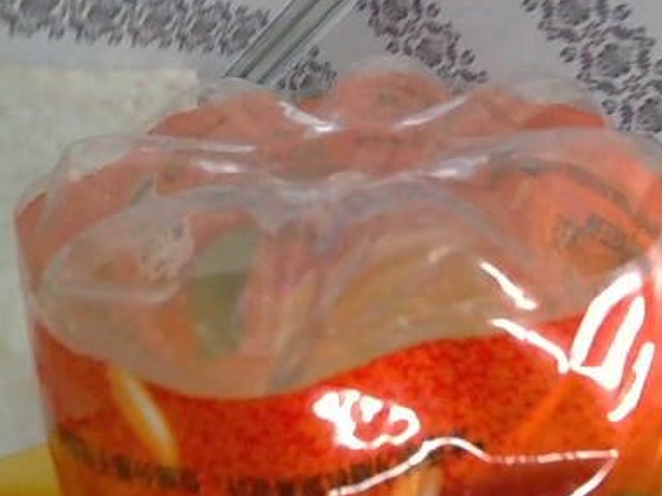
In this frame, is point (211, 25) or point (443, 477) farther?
point (211, 25)

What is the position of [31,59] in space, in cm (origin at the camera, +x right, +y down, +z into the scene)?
(-24.8, -15.7, 56.8)

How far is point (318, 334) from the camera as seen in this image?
2.47 inches

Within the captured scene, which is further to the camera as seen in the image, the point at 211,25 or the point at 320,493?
the point at 211,25

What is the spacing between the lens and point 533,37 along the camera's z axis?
606 mm

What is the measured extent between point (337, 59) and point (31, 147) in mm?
330

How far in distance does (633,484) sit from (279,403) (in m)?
0.037

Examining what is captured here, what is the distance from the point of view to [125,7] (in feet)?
1.884

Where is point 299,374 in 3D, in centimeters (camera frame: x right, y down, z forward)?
(-0.3, 1.1, 5.9)

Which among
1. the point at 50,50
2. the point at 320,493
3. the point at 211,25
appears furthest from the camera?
the point at 211,25

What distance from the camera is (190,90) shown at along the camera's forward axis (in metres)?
0.715

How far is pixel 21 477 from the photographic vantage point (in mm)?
76

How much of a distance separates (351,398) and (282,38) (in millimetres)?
713

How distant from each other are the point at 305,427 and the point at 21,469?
0.040 metres

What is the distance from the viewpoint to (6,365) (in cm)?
42.8

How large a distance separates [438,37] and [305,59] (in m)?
0.161

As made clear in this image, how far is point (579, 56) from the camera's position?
1.926 feet

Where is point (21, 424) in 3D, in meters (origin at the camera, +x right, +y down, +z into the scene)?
(-0.182, 0.104, 0.417)

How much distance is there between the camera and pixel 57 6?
53.0 cm

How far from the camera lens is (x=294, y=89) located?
0.760 metres

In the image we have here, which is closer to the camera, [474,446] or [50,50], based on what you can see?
[474,446]

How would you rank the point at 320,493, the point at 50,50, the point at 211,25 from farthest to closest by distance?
the point at 211,25 > the point at 50,50 > the point at 320,493
